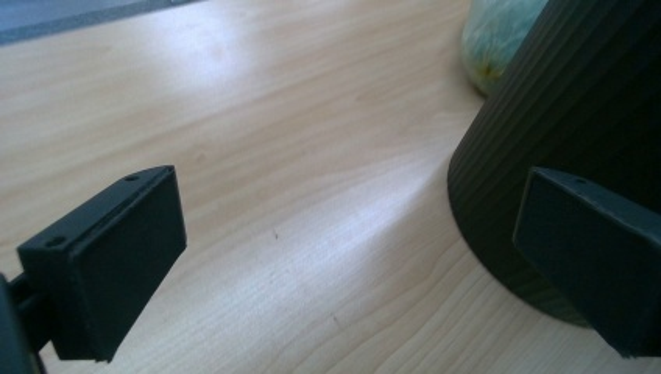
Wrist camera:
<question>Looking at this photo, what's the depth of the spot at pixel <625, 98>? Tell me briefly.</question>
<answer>The spot at pixel <625, 98> has a depth from the camera of 14 cm.</answer>
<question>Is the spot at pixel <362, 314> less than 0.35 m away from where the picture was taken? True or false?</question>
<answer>true</answer>
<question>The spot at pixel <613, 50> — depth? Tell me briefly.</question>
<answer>From the lens, the spot at pixel <613, 50> is about 14 cm away.</answer>
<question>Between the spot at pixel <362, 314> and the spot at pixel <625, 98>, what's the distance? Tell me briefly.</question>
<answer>Between the spot at pixel <362, 314> and the spot at pixel <625, 98>, the distance is 18 cm.</answer>
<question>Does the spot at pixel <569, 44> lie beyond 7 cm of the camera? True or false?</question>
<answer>true</answer>
